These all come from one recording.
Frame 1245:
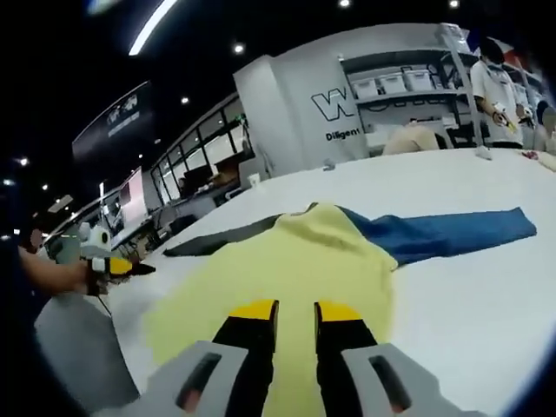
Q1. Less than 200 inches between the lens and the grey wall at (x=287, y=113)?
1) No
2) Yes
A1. 2)

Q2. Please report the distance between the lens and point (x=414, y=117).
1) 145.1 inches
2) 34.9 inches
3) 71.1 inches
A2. 3)

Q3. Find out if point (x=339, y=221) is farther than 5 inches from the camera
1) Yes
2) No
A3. 1)

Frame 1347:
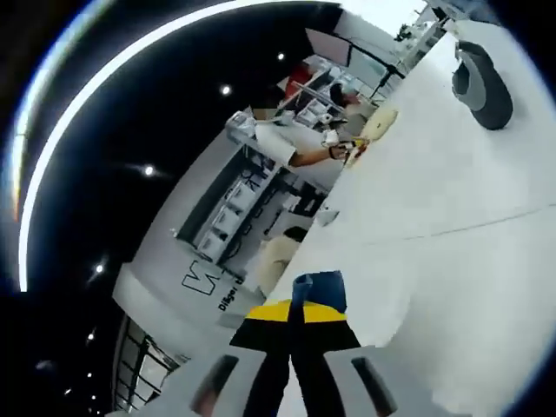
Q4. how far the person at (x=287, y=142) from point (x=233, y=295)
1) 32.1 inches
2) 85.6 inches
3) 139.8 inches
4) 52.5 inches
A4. 2)

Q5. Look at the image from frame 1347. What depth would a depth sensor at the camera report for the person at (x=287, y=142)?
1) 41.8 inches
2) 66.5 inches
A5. 1)

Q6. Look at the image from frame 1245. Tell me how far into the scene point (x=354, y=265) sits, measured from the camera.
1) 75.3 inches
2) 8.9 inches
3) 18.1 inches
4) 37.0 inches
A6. 2)

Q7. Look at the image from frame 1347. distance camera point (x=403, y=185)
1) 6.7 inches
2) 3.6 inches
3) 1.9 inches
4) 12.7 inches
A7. 4)

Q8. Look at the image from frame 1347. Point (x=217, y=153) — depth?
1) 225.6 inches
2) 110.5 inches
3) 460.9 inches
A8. 2)

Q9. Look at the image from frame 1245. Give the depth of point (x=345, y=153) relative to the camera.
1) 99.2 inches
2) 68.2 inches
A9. 1)

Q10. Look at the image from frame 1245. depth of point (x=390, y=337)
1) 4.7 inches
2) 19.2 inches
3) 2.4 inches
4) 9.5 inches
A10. 1)

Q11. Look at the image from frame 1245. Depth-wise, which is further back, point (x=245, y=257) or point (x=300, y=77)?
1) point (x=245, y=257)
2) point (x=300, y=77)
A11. 2)

